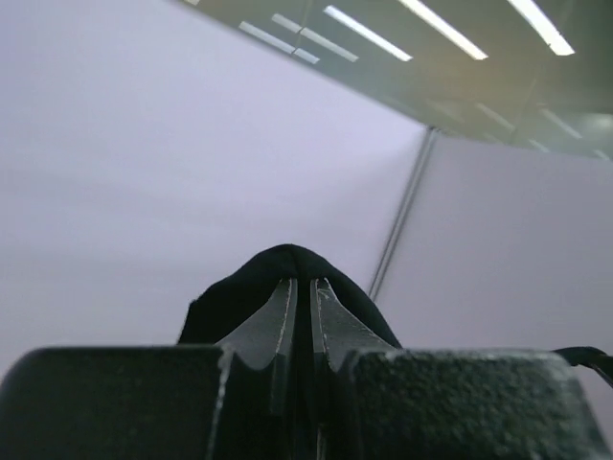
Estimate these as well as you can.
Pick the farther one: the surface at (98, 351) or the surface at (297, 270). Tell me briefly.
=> Looks like the surface at (297, 270).
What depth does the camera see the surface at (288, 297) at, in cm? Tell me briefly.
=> Roughly 11.6 centimetres.
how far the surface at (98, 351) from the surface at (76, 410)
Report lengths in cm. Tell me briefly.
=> About 0.5 centimetres.
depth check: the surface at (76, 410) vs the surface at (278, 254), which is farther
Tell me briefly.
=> That's the surface at (278, 254).
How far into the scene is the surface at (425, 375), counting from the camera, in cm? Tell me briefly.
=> Estimated at 3.4 centimetres.
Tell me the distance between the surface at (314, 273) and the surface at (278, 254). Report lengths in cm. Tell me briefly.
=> It comes to 2.1 centimetres.
